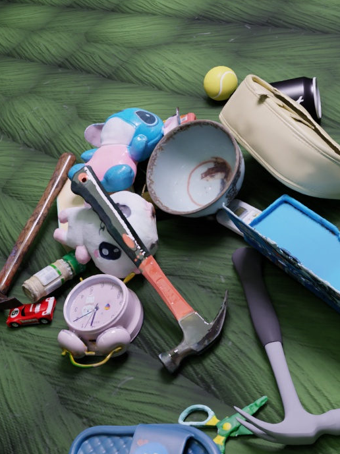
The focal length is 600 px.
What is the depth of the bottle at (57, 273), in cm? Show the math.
Edge pixels: (25, 295), (77, 259)
True span ~ 10.3 cm
Span in pixels = sqrt((77 - 25)**2 + (295 - 259)**2) = 63 px
Distance = focal length * true span / span in pixels = 600 * 10.3 / 63 = 98.1 cm
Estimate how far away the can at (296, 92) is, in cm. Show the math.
Edge pixels: (271, 82), (320, 122)
True span ~ 11.2 cm
Span in pixels = sqrt((320 - 271)**2 + (122 - 82)**2) = 63 px
Distance = focal length * true span / span in pixels = 600 * 11.2 / 63 = 106.7 cm
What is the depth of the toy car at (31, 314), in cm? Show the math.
Edge pixels: (6, 322), (54, 308)
True span ~ 8.2 cm
Span in pixels = sqrt((54 - 6)**2 + (322 - 308)**2) = 50 px
Distance = focal length * true span / span in pixels = 600 * 8.2 / 50 = 98.4 cm
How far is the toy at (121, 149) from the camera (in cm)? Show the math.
Edge pixels: (177, 108), (106, 191)
True span ~ 19.1 cm
Span in pixels = sqrt((177 - 106)**2 + (191 - 108)**2) = 109 px
Distance = focal length * true span / span in pixels = 600 * 19.1 / 109 = 105.1 cm
